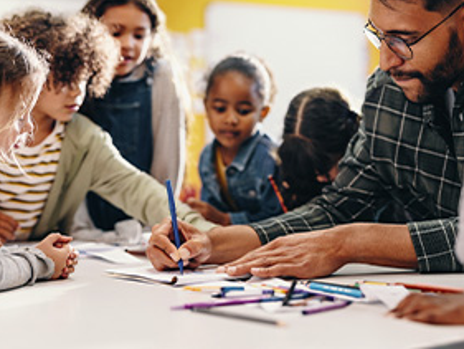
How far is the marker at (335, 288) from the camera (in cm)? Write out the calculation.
Edges: (307, 284), (364, 295)
Actual size across the view ≈ 9.6 cm
Size in pixels = √((364 - 307)² + (295 - 284)²) = 58 px
Focal length ≈ 830 px
Depth = focal length × actual size / size in pixels = 830 × 9.6 / 58 = 137.4 cm
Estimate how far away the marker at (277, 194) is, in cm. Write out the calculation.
Edges: (270, 175), (286, 212)
Actual size across the view ≈ 12.5 cm
Size in pixels = √((286 - 270)² + (212 - 175)²) = 40 px
Depth = focal length × actual size / size in pixels = 830 × 12.5 / 40 = 259.4 cm
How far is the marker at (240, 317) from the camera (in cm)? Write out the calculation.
Edges: (187, 308), (282, 324)
Actual size across the view ≈ 13.7 cm
Size in pixels = √((282 - 187)² + (324 - 308)²) = 96 px
Depth = focal length × actual size / size in pixels = 830 × 13.7 / 96 = 118.4 cm
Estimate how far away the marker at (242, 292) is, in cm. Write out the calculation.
Edges: (212, 294), (274, 291)
Actual size across the view ≈ 10.3 cm
Size in pixels = √((274 - 212)² + (294 - 291)²) = 62 px
Depth = focal length × actual size / size in pixels = 830 × 10.3 / 62 = 137.9 cm
